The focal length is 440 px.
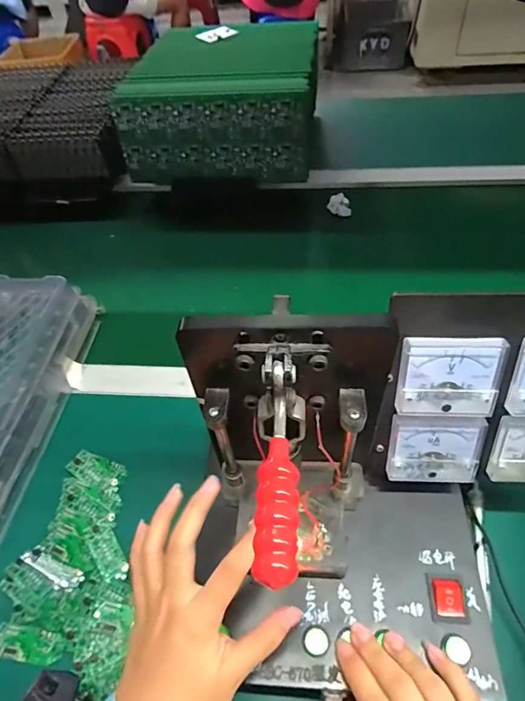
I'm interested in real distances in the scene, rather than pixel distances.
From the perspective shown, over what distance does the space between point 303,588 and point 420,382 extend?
0.574ft

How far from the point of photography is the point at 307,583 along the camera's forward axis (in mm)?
327

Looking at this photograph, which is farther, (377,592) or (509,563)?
(509,563)

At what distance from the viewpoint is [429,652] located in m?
0.291

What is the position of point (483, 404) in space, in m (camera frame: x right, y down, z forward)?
(0.152, 0.037, 0.301)

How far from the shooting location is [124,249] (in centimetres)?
73.9

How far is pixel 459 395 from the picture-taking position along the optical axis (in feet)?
0.988

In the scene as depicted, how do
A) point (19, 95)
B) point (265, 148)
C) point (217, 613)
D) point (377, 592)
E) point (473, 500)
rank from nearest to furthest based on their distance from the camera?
point (217, 613) < point (377, 592) < point (473, 500) < point (265, 148) < point (19, 95)

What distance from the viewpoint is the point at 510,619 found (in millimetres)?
343

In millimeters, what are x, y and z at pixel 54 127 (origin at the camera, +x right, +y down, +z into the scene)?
(-355, -379, 745)

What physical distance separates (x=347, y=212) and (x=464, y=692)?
2.029 feet

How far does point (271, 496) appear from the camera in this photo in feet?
0.642

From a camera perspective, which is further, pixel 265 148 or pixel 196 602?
pixel 265 148

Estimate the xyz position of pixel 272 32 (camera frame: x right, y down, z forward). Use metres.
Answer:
(0.018, -0.580, 0.800)

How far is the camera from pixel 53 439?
481 millimetres

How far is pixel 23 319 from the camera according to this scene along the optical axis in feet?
1.732

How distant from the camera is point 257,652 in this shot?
0.279 m

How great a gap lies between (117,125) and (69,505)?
1.886 feet

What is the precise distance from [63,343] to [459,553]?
1.511ft

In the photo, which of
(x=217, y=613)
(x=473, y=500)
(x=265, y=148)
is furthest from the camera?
(x=265, y=148)

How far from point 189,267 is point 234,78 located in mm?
301

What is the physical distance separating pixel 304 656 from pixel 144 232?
644 mm

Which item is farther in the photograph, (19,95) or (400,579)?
(19,95)
